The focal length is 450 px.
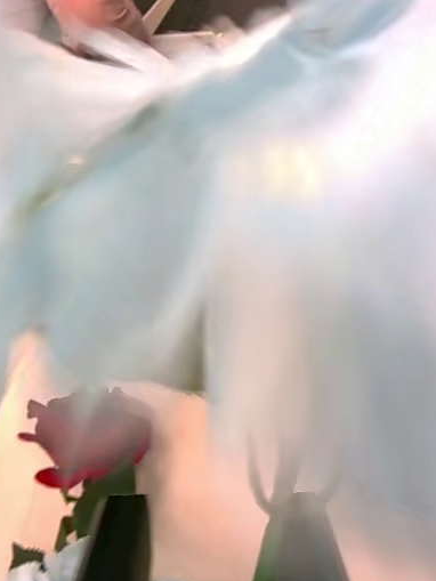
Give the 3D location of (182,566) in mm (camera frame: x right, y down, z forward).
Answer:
(-24, 181, 293)

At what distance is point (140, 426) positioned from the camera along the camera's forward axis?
0.332 metres

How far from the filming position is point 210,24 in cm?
157.7

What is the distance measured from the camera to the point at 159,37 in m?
1.586

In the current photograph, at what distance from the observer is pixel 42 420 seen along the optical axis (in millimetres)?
309

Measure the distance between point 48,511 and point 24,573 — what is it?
0.358ft

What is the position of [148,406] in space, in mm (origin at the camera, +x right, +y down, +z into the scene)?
(-53, 89, 343)

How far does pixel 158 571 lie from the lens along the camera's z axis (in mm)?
302

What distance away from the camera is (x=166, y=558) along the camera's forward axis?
0.988ft

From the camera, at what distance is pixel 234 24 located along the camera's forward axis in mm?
1511

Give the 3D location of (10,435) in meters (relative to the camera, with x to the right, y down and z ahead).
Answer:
(-0.202, 0.142, 0.430)

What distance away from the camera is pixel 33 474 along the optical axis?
0.397m

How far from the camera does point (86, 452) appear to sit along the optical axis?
0.997 ft

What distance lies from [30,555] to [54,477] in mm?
74
